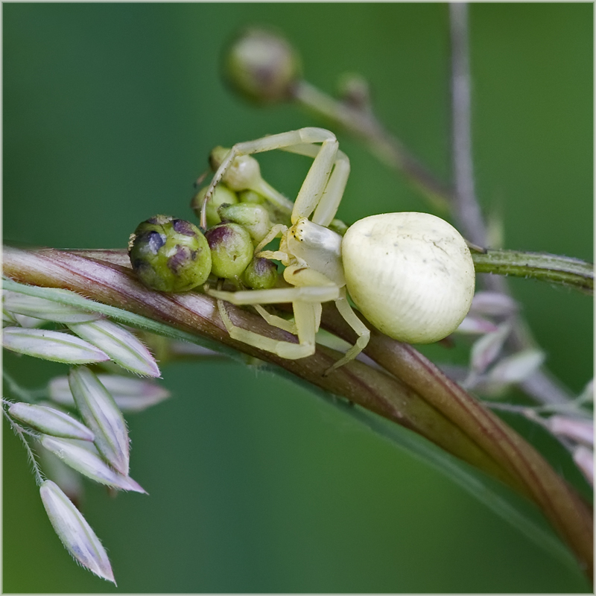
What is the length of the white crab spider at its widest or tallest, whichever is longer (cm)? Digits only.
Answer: 1.1
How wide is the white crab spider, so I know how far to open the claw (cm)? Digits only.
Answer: 0.6
